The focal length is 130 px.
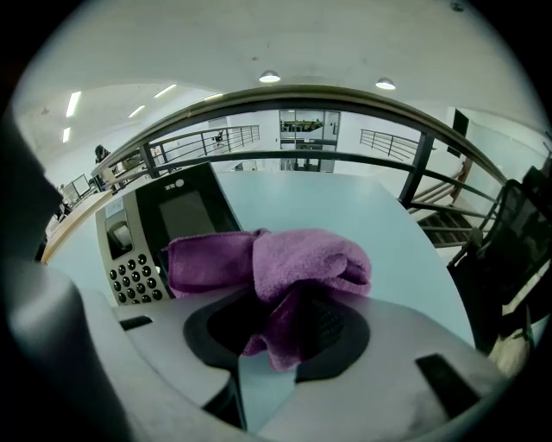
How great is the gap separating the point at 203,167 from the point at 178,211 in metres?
0.057

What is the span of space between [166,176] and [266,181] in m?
0.254

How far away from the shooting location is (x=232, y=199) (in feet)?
0.911

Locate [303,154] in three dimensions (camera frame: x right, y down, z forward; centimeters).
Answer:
(10.0, -24.6, 46.1)

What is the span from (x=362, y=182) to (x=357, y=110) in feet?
0.852

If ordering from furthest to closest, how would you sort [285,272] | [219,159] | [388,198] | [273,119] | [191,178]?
1. [273,119]
2. [219,159]
3. [388,198]
4. [191,178]
5. [285,272]

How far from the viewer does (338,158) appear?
448 millimetres

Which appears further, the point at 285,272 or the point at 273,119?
the point at 273,119

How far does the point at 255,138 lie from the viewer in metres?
5.839

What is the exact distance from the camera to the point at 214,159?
52.0cm

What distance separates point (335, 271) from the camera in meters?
0.076

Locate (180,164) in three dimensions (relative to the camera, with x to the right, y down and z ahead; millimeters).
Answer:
(-495, -279, 552)

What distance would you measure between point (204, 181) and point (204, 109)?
1.602 feet

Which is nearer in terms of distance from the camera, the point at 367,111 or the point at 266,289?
the point at 266,289

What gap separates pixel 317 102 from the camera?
1.083 feet

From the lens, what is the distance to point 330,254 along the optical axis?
3.01 inches

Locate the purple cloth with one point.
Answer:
(297,256)

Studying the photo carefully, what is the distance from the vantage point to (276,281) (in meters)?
0.080
